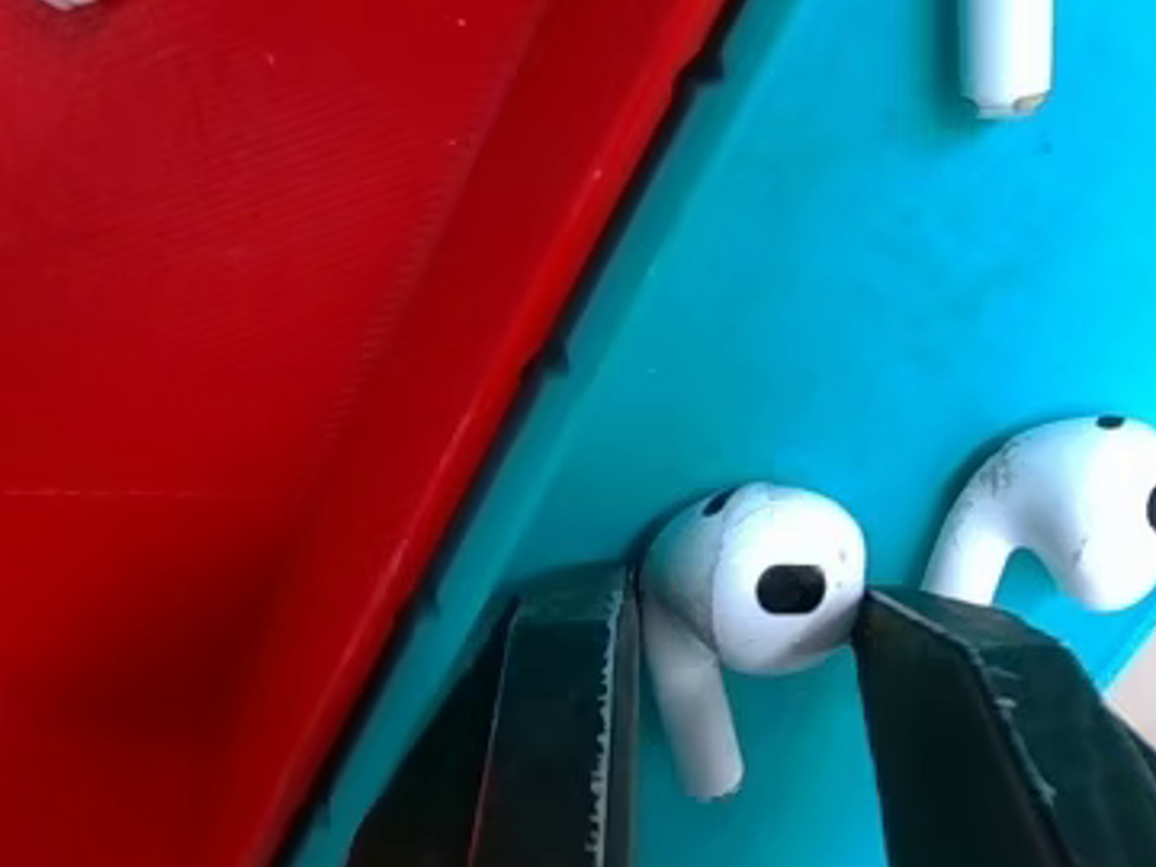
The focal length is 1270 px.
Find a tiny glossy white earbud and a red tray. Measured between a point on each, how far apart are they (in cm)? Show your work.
Tiny glossy white earbud: pixel (1080, 492), depth ≈ 10.1 cm
Red tray: pixel (88, 345), depth ≈ 9.6 cm
Gap in the image plane ≈ 7.8 cm
Depth gap = 10.1 - 9.6 = 0.5 cm
Distance = √(gap in the image plane² + depth gap²) = √(7.8² + 0.5²) = 7.8 cm
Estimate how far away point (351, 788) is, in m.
0.09
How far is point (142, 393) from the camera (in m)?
0.10
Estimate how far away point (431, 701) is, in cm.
8.2
